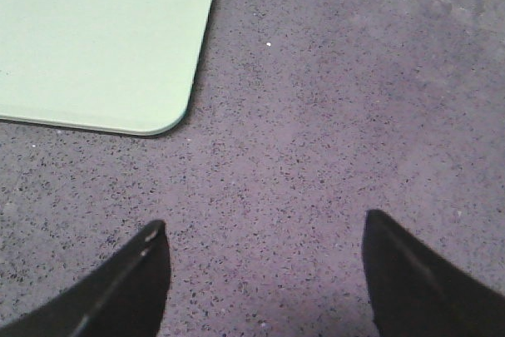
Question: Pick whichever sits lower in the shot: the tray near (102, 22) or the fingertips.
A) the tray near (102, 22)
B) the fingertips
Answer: B

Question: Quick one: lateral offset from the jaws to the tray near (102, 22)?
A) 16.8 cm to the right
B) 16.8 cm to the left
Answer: B

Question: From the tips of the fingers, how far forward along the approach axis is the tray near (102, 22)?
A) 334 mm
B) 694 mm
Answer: A

